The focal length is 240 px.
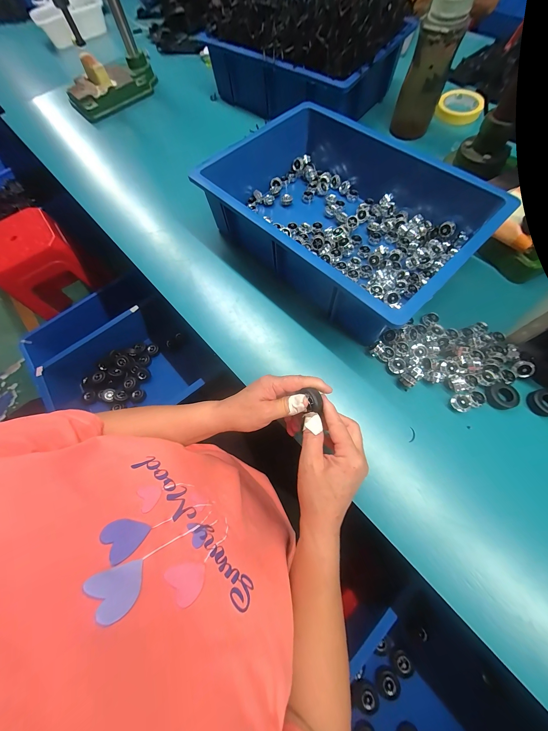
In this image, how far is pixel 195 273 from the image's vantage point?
0.519 metres

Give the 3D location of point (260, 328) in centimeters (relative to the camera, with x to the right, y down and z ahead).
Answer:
(-2.3, -6.5, 43.0)

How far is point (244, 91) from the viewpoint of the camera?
0.722m

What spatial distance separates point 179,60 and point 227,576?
1590 mm

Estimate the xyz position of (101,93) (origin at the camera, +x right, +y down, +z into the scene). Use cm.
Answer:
(-57.2, -90.1, 80.1)

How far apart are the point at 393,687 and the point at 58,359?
1.015 meters

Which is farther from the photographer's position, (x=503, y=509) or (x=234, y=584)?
(x=503, y=509)

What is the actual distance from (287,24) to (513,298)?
812 mm

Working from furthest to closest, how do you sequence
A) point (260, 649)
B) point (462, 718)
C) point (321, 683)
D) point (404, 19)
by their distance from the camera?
point (404, 19), point (462, 718), point (321, 683), point (260, 649)

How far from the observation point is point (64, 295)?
4.917 ft

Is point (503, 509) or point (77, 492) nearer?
point (77, 492)

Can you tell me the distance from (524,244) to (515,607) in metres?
0.540

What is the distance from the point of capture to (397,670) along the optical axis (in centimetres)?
45.3

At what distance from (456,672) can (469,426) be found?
1.638 feet

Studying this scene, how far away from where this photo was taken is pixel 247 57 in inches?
25.12

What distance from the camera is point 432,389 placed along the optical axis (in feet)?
1.232

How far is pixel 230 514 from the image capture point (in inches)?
10.47

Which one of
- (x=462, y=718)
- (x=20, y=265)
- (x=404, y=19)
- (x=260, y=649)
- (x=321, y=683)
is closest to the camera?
(x=260, y=649)

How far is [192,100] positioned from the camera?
2.789 ft

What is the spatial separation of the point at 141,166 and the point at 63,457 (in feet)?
4.556

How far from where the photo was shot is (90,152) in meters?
1.072

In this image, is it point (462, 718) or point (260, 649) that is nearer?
point (260, 649)

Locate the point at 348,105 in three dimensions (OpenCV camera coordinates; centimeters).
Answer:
(18.8, -65.2, 60.7)
